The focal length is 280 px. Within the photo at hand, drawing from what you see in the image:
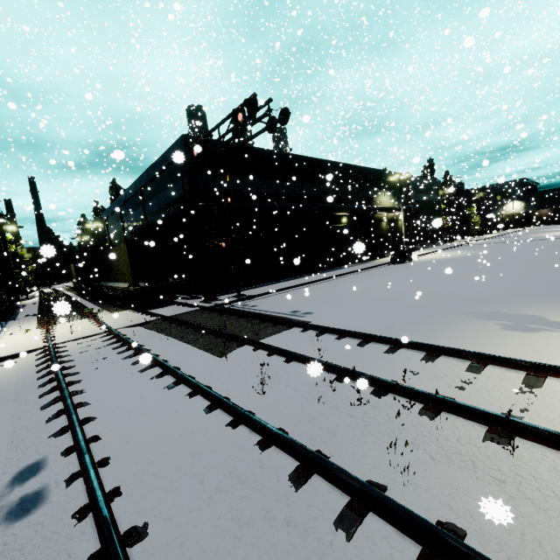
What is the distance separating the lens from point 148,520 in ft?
10.2

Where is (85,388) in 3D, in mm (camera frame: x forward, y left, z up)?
(6863, 4772, -2649)

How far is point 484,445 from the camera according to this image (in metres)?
3.57

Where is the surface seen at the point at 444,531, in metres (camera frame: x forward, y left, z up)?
(2.40, -1.41, -2.16)

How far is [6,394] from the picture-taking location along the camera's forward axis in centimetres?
752

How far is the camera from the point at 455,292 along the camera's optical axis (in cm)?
1302

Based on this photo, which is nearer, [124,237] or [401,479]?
[401,479]

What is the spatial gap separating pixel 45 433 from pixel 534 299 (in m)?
14.9

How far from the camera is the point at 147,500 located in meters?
3.35

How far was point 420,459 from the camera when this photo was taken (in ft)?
11.6

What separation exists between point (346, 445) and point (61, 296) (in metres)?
42.1

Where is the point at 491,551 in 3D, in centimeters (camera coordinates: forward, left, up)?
(239, -180, -232)

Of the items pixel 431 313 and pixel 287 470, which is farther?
pixel 431 313

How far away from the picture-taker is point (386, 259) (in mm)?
32531

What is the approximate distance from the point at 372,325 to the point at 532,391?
5100mm

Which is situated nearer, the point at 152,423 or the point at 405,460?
the point at 405,460

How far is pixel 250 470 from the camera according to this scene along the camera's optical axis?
362 cm

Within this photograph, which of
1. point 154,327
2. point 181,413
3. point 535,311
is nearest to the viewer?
point 181,413

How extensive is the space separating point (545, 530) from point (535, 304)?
9.81 metres

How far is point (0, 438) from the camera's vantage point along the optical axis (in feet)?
17.7

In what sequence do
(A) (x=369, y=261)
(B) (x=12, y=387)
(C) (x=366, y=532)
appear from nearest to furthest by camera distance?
(C) (x=366, y=532) → (B) (x=12, y=387) → (A) (x=369, y=261)

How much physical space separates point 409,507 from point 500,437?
1.71m

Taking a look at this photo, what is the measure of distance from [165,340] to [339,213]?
22.2m
